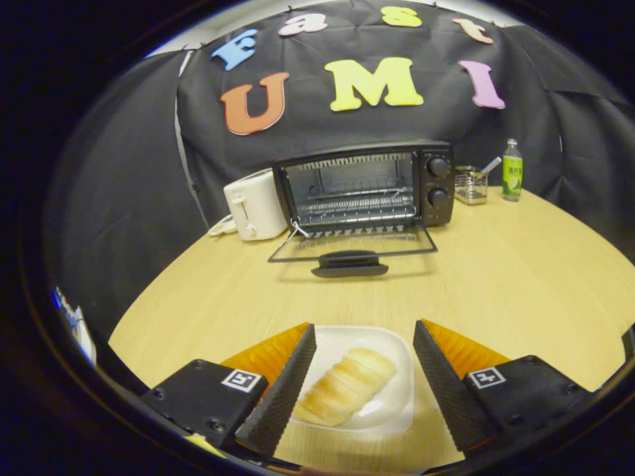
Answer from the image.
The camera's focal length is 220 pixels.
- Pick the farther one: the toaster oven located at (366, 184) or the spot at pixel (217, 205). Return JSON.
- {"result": "spot at pixel (217, 205)"}
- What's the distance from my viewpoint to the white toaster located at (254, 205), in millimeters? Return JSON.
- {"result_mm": 447}
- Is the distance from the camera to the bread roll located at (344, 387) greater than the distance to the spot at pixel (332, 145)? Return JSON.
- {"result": false}
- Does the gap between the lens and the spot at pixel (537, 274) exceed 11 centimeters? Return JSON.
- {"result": true}
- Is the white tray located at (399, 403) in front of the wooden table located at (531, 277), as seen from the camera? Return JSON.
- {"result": true}
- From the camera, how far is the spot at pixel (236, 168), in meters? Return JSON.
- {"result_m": 0.822}
